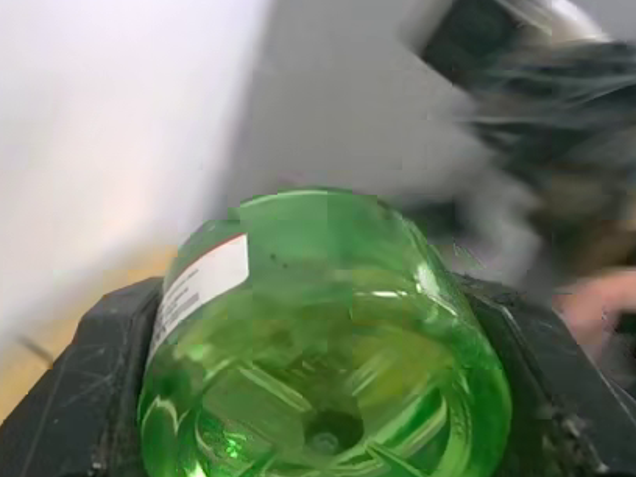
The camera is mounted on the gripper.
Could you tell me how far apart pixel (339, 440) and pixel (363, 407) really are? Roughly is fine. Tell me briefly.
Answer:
Estimated: 5 mm.
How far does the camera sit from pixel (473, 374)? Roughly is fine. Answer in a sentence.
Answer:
It's roughly 70 mm from the lens.
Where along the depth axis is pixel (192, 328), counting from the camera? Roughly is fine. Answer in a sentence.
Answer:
The camera is 65 mm from pixel (192, 328).
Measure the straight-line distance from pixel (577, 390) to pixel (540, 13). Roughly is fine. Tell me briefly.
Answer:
Best guess: 199 mm.
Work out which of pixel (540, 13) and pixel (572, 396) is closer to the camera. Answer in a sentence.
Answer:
Pixel (572, 396) is nearer the lens.
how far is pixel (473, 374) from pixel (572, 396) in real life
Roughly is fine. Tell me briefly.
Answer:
Looks like 10 mm.
